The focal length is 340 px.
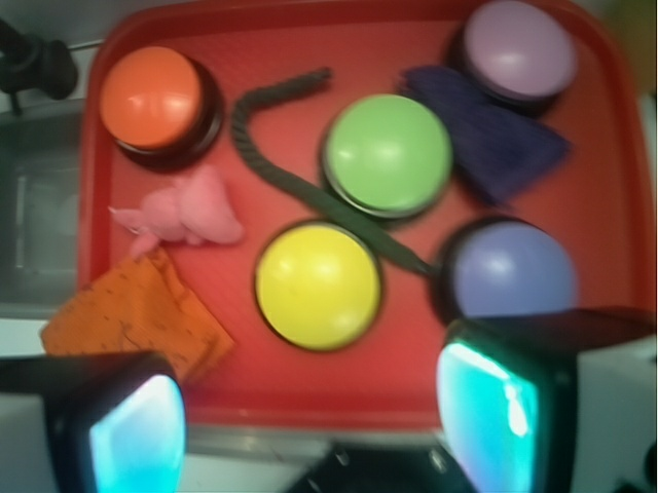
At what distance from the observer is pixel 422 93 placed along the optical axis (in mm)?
208

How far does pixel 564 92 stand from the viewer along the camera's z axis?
9.09 inches

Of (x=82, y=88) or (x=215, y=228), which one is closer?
(x=215, y=228)

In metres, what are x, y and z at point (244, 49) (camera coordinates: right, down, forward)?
(-0.051, -0.151, 0.247)

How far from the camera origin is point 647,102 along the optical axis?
227 mm

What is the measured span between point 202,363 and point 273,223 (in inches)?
4.14

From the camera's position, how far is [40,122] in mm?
270

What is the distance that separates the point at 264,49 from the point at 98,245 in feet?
0.62

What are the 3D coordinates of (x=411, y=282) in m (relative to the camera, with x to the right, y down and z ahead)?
(0.067, 0.021, 0.227)

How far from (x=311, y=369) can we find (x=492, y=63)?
0.750 feet

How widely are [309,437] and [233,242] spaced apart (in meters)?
0.14

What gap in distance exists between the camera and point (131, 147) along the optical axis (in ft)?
0.74

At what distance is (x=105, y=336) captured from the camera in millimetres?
215

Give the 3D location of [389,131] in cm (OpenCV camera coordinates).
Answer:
(4.6, -7.1, 20.1)

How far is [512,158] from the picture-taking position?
20.5 centimetres

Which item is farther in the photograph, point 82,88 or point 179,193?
point 82,88

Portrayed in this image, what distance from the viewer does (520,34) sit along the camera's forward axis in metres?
0.20

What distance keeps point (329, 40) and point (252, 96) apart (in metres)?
0.07

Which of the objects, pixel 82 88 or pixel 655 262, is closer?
pixel 655 262

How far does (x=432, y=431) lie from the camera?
0.21 metres

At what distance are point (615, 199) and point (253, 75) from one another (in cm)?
27.7
